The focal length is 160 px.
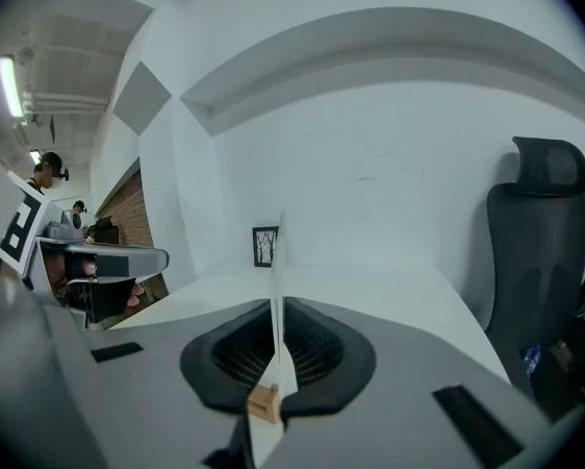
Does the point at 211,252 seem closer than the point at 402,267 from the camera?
No

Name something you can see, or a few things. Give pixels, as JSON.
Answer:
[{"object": "card", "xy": [277, 301]}, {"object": "holder", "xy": [262, 405]}]

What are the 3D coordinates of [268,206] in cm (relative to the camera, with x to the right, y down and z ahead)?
(-9.0, -10.1, 57.0)

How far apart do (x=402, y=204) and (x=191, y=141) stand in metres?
0.775

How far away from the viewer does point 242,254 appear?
0.681m

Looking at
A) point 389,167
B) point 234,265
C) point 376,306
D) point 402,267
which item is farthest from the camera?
point 234,265

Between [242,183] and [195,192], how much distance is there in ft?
0.612

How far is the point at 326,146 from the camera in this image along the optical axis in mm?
439

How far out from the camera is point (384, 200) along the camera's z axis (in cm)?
42.3

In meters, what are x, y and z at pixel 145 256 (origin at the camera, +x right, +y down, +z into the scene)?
(-0.156, 0.027, 0.130)

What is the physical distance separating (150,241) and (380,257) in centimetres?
167.6

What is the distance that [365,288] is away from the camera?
40.1 centimetres

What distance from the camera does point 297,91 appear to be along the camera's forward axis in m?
0.410

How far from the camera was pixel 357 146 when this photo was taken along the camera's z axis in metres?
0.407

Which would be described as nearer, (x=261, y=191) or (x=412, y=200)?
(x=412, y=200)

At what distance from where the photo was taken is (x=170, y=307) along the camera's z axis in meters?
0.364

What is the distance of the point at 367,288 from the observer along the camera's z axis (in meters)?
0.397

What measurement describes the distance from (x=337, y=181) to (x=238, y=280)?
45.2 cm
